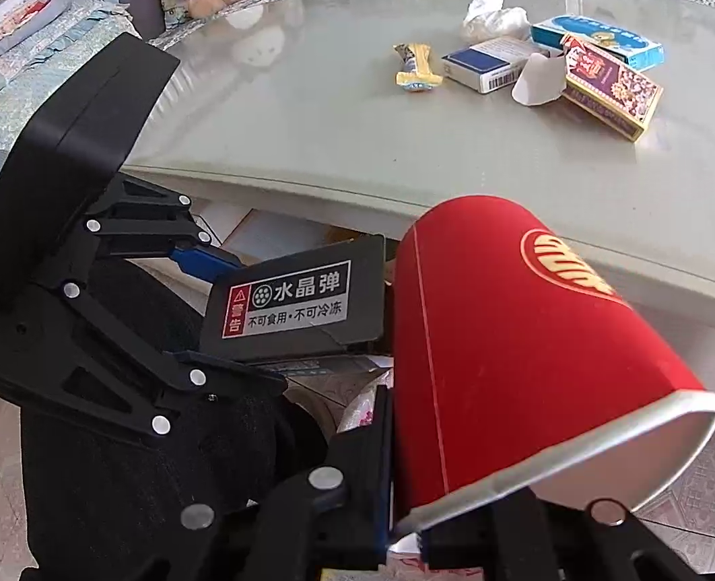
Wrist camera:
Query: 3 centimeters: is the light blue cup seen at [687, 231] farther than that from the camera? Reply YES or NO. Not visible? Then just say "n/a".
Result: n/a
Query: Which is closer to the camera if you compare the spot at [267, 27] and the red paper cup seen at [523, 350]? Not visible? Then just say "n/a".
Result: the red paper cup seen at [523, 350]
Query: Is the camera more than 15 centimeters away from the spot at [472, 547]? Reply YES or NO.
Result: NO
